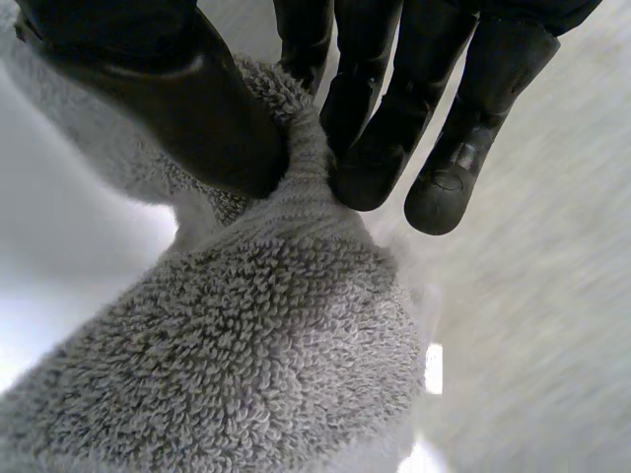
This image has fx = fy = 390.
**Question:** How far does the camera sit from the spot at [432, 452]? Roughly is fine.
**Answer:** 24 in

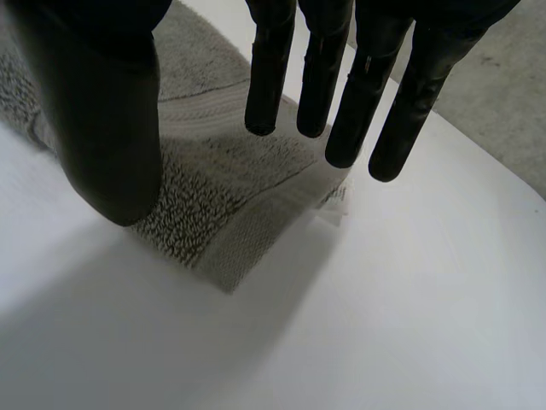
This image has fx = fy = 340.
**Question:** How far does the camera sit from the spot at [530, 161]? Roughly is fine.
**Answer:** 22 in

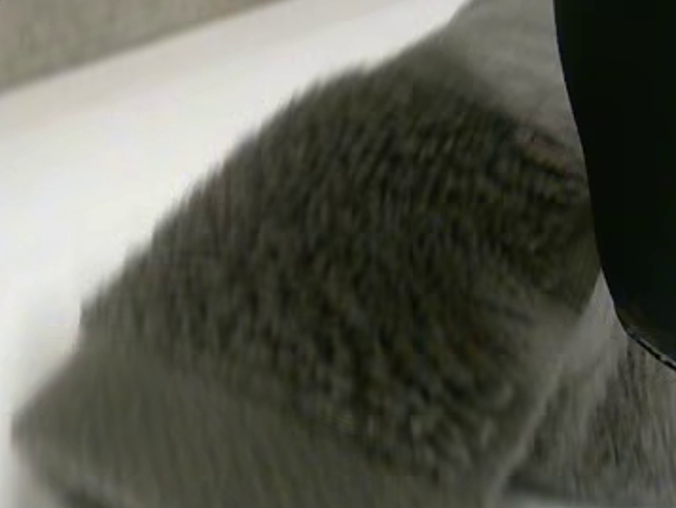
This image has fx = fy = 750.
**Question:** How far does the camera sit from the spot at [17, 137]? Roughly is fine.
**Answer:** 20 in

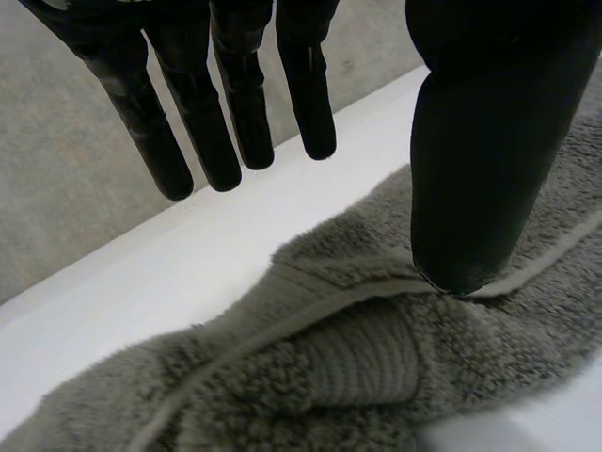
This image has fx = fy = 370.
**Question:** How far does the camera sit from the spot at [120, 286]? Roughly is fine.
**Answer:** 16 in

